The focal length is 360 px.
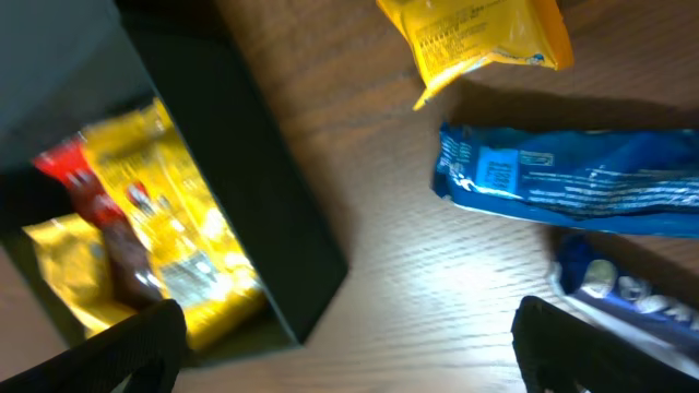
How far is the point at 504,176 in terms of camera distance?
0.159 m

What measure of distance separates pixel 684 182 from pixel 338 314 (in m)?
0.212

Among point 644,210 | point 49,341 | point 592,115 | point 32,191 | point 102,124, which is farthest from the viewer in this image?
point 49,341

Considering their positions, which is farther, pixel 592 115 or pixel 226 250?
pixel 226 250

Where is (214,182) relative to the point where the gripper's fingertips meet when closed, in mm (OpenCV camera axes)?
(-63, -41, 76)

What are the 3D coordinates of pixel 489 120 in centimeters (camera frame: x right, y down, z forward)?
(7.8, -4.1, 19.3)

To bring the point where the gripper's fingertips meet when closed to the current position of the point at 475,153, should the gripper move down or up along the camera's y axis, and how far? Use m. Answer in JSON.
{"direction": "up", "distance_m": 0.054}

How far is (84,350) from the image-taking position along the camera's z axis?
64mm

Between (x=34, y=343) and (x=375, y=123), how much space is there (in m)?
0.499

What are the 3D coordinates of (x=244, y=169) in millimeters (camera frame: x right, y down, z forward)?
(-56, -14, 193)

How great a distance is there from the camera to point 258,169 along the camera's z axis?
0.667 ft

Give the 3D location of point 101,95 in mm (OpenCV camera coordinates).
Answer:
(-142, -58, 204)

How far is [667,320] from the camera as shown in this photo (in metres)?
0.168

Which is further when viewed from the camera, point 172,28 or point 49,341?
point 49,341

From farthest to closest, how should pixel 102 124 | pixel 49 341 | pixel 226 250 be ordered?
1. pixel 49 341
2. pixel 102 124
3. pixel 226 250

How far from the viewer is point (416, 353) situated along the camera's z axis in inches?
9.99

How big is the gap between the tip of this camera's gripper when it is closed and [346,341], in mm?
192

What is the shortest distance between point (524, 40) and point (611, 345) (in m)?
0.129

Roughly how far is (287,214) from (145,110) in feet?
0.394

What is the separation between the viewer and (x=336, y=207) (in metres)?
0.239

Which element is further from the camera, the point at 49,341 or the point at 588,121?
the point at 49,341

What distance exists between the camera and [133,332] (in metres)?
0.073

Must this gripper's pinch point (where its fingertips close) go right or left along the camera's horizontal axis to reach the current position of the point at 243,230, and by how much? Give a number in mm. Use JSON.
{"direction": "left", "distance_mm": 51}

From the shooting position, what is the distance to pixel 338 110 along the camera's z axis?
21.9 cm

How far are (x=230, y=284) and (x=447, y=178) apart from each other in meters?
0.147

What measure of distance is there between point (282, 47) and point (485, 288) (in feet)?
0.647

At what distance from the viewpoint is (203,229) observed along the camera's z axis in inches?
8.34
